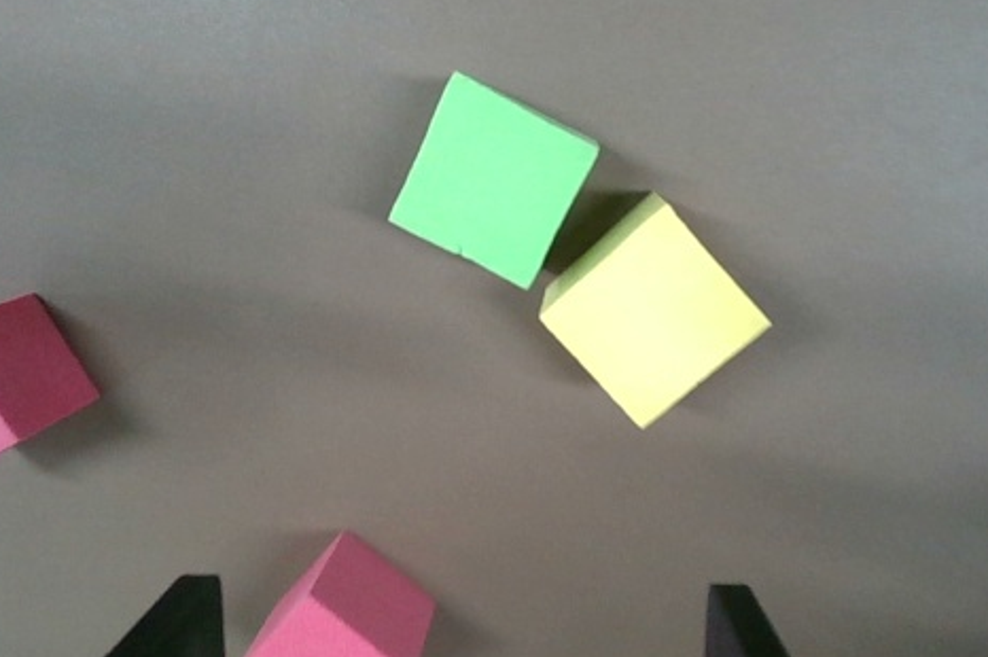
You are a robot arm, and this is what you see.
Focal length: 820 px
Operator: How should the jaws travel relative to themselves to get to the green cube at (499, 172) (centimeters)? Positive means right and down and forward.
Robot: (0.3, -10.1, 14.4)
Operator: I'd like to know the vertical offset, gripper frame, from my fingers' line to the crimson block at (338, 645). I need it in centimeters. Use signs: + is down.
Robot: 9.7
Operator: I'd like the distance from the camera to the crimson block at (338, 645). I need it in centimeters.
Robot: 35.3
Operator: I need to line up with the yellow cube at (645, 310). How far sideways (centimeters)? Use signs: + is right.
Robot: 5.7
Operator: How far forward must the end effector still travel before its fingertips draw level with the yellow cube at (645, 310) (centimeters)?
Robot: 14.5
Operator: Which direction and how far sideways to align the fingertips with the crimson block at (338, 645) (centimeters)? Count right as positive.
Robot: -6.7
